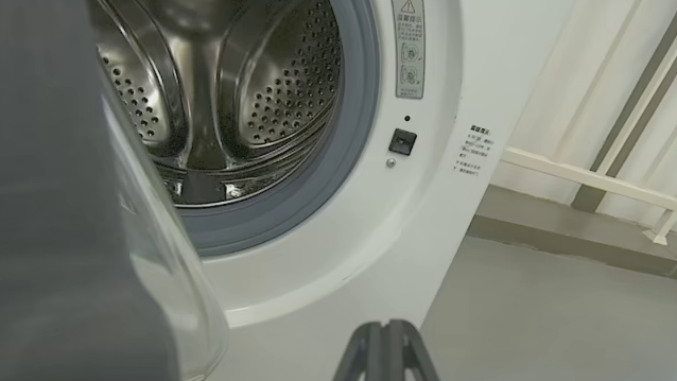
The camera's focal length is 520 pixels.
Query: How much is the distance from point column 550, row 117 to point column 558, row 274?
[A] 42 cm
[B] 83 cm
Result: [A]
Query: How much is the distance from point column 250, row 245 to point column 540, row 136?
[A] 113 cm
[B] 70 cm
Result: [A]
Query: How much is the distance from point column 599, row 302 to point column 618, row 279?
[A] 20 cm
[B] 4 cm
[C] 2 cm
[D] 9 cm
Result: [A]
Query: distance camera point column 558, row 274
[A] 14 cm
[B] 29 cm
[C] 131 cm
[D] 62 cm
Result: [C]
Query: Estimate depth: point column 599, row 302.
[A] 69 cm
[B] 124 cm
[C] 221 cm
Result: [B]
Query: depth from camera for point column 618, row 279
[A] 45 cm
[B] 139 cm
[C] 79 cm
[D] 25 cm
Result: [B]
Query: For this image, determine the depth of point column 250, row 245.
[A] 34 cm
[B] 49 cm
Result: [B]
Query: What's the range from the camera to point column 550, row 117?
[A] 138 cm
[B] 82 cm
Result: [A]
